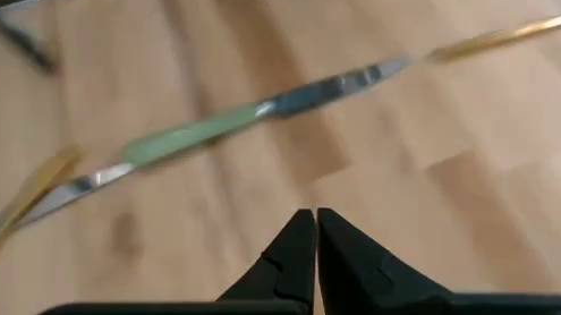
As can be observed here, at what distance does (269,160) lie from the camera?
249 millimetres

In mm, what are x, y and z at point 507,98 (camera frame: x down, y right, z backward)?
(-42, 161, -260)

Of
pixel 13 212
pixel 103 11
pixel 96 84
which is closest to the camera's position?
pixel 13 212

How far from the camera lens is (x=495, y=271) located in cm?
20.9

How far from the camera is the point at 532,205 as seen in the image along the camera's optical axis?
0.225 meters

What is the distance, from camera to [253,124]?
26.2cm

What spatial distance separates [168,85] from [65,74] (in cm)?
8.8

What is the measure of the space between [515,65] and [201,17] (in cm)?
25.1

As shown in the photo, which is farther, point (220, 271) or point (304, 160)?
point (304, 160)

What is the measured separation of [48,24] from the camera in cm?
31.9

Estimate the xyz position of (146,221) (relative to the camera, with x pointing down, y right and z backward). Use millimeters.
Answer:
(41, -85, -233)

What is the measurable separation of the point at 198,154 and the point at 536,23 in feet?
0.923

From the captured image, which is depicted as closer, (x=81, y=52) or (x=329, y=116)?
(x=329, y=116)

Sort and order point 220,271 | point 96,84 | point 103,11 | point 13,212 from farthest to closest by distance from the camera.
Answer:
1. point 103,11
2. point 96,84
3. point 13,212
4. point 220,271

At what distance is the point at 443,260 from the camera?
21.3cm

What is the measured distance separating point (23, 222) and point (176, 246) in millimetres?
105

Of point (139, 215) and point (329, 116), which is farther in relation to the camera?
point (329, 116)

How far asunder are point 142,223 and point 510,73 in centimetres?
28.1

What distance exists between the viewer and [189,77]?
0.934ft

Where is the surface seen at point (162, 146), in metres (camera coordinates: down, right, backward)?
(-0.007, -0.082, -0.256)

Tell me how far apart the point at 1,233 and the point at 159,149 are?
113mm

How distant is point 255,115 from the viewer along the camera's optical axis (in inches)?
10.42

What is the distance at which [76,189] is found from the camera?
9.66 inches
